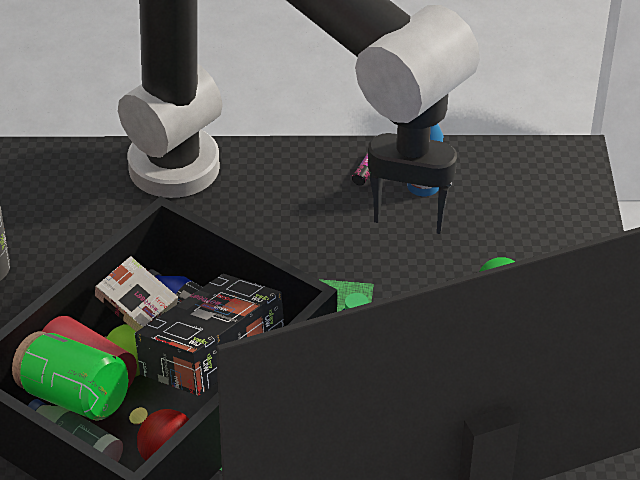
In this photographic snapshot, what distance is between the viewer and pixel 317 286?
2.26 meters

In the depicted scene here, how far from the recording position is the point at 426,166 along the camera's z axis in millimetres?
2173

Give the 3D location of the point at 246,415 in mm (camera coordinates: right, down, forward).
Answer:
(-74, 176, 1749)

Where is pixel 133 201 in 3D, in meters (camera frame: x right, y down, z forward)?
(-0.274, -0.057, 2.554)

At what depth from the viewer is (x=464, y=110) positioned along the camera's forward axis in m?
3.75

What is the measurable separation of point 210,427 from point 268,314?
0.566 feet

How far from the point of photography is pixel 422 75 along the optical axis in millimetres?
2036

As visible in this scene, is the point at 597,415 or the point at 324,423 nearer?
the point at 324,423

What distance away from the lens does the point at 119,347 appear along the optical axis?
2212mm

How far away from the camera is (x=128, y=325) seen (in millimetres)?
2279

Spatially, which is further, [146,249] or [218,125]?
[218,125]

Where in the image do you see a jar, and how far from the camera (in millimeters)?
(70, 374), 2099 millimeters

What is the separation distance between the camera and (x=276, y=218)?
2.53 m

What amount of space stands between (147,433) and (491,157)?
0.77 m

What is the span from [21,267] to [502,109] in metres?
1.57

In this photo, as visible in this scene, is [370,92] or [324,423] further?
[370,92]

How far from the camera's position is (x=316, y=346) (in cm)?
171.9

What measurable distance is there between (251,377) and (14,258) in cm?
84.4
